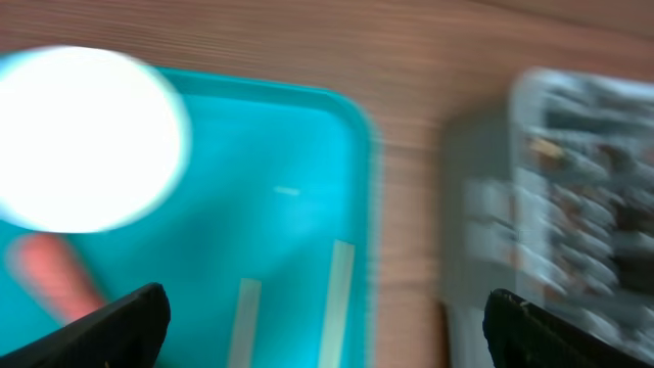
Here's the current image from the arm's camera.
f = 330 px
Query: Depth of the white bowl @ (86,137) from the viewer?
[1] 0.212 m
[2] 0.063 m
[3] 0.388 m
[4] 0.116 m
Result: 1
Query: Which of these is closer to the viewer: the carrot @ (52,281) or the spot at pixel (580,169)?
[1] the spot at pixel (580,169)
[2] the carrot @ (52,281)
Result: 2
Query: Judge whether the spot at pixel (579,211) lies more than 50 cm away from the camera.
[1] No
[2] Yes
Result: 1
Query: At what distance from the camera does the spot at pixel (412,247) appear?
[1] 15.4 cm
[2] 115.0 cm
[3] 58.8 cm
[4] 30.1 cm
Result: 4
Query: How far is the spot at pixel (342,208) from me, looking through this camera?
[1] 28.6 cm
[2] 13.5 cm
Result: 1
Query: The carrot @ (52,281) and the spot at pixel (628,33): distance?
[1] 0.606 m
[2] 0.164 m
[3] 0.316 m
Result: 1
